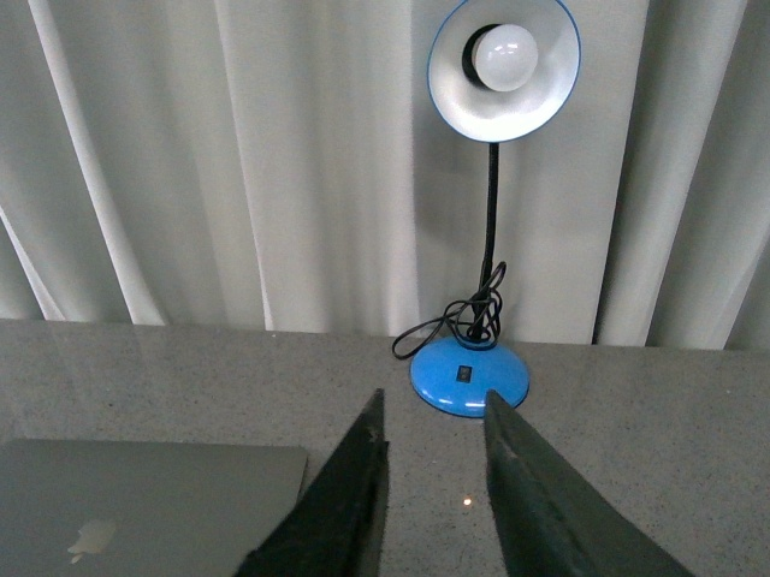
In its own camera frame, must the tool tip rise or drop to point straight at the laptop at pixel (155, 494)?
1) up 2) down

2) down

Relative to the gripper, how far over to the left or right is the laptop at pixel (155, 494)?
1) 8.2 inches left 2) 8.2 inches right

1) 8.2 inches left

which way to nudge the arm for the lamp at pixel (468, 378), left or right
1) right 2) left

1) right

What's the camera's distance to the laptop at pixel (155, 494)?
1) 25.4 inches 2) 62.6 inches 3) 39.9 inches 4) 16.2 inches

4) 16.2 inches

Teleop check — nudging the hand 6 inches forward, would it still be short of the lamp at pixel (468, 378)?
1) Yes 2) No

1) Yes

